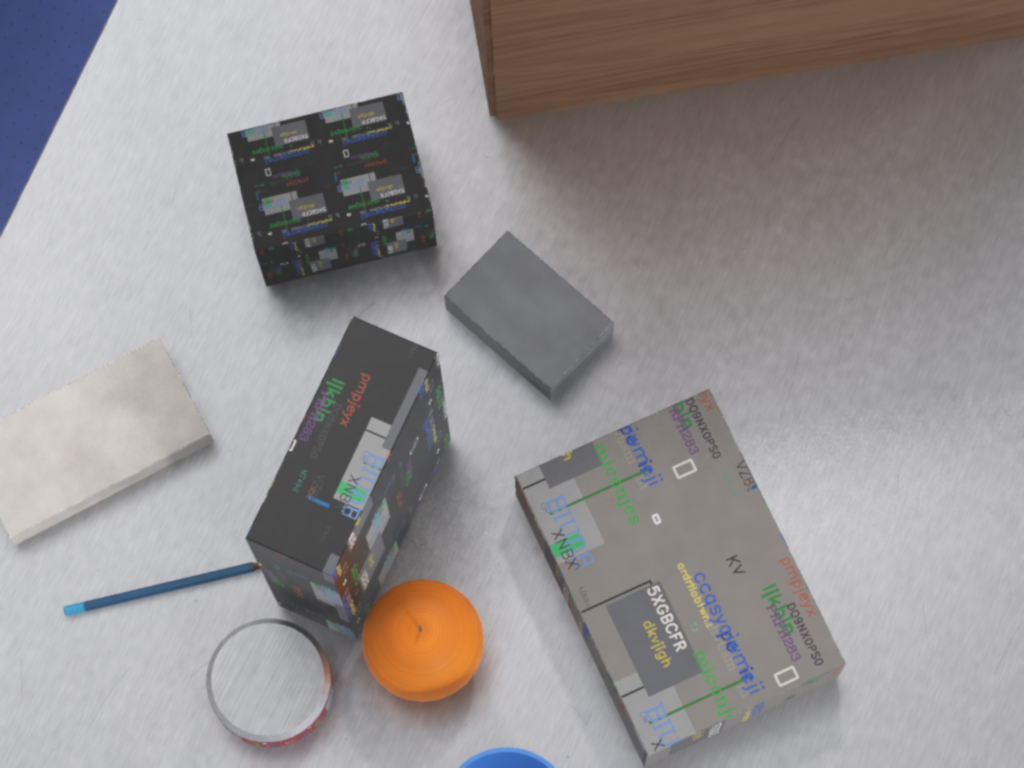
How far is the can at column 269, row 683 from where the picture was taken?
Roughly 1.89 m.
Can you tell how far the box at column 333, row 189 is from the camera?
Roughly 1.94 m.
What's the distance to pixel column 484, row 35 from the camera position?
Roughly 1.90 m.
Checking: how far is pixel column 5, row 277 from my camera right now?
Roughly 2.01 m.
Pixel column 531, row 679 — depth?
Roughly 1.93 m.
